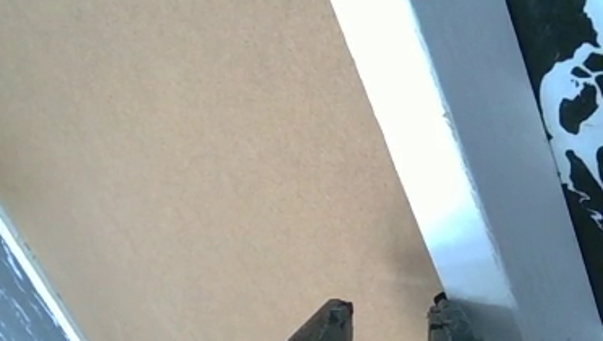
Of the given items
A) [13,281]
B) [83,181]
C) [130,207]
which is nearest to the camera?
[130,207]

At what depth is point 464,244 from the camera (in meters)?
0.130

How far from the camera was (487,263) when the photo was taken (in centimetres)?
12.9

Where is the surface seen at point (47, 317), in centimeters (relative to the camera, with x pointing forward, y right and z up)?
(56.6, -19.0, -11.3)

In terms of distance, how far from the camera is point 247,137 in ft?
0.617

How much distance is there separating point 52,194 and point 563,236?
9.41 inches

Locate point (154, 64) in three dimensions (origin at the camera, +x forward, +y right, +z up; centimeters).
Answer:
(20.3, -3.9, 2.8)

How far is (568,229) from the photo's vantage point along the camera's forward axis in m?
0.139

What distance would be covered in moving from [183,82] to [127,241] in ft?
0.353

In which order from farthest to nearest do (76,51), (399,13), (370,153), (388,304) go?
(76,51) → (388,304) → (370,153) → (399,13)

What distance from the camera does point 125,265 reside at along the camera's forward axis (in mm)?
301

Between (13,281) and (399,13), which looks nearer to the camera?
(399,13)

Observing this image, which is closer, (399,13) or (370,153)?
(399,13)

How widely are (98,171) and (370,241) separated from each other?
5.17 inches

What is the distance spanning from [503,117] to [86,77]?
5.98 inches

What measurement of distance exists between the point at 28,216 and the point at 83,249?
0.167 ft

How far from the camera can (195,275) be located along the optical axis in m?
0.256

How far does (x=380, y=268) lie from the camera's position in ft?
0.581

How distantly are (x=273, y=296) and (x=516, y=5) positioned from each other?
12.7 cm

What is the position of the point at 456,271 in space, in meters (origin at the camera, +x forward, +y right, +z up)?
(0.135, 0.031, -0.020)

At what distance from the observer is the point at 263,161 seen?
0.189 metres

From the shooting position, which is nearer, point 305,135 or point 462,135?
point 462,135

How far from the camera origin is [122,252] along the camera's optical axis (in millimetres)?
296
